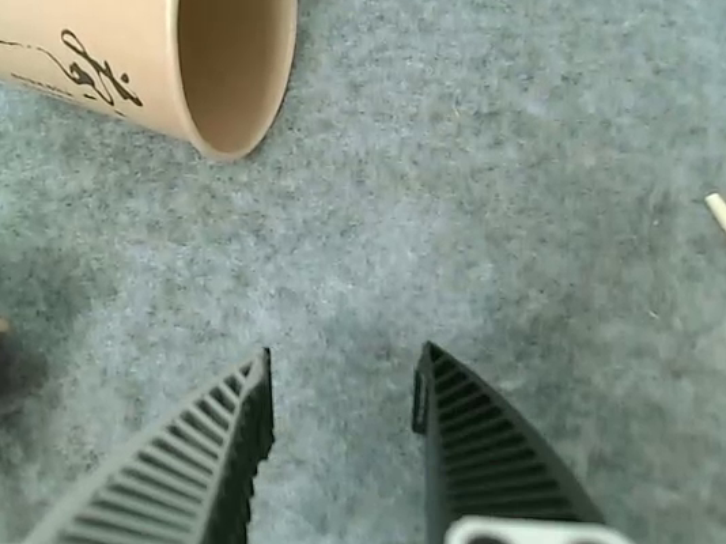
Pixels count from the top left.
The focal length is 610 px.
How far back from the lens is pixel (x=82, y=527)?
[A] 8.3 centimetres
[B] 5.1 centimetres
A
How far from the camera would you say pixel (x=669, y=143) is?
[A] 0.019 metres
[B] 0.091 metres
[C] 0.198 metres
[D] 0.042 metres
C
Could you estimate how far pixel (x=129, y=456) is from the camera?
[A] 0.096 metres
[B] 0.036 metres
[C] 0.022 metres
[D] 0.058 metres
A
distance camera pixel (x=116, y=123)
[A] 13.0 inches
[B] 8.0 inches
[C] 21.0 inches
B
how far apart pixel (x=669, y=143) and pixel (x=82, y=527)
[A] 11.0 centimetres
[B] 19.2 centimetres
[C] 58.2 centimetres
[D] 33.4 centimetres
B
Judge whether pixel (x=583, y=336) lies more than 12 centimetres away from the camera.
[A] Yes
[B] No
A
